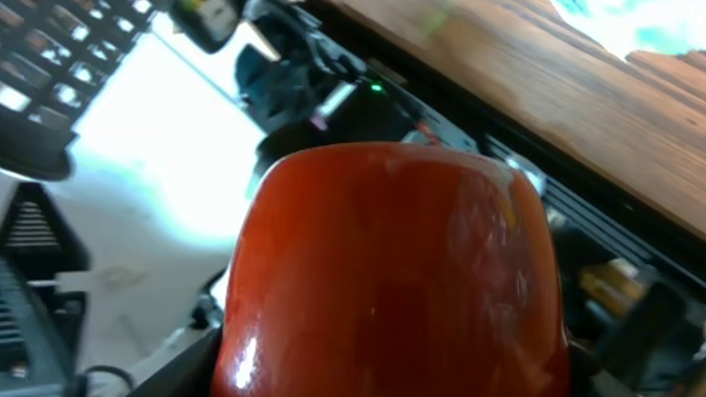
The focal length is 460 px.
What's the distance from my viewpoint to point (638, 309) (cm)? 26.8cm.
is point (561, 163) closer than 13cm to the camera No.
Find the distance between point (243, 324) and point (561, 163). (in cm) I'd say 26.4cm.
